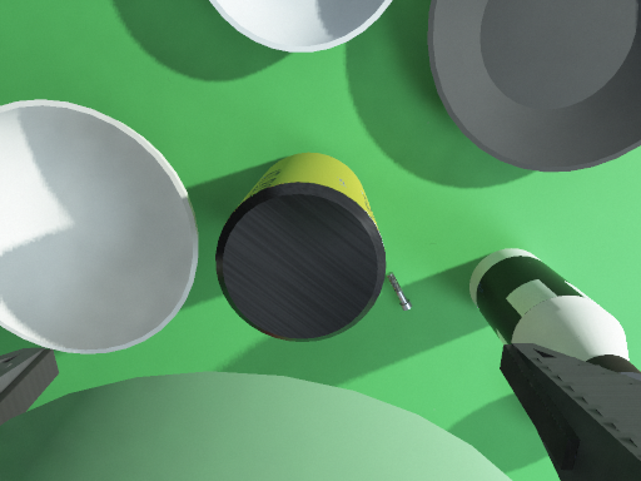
vertical aim offset for the plate at (x=541, y=78), gripper frame ... 6.0 cm up
remaining end effector advance to the plate at (x=541, y=78) ... 19.1 cm
the bottle distance along gripper axis ... 10.7 cm
side shift to align with the bolt ... 6.4 cm to the right
sideways move to the bowl at (x=89, y=231) ... 14.4 cm to the left
L/R of the plate at (x=541, y=78) w.r.t. gripper ... right
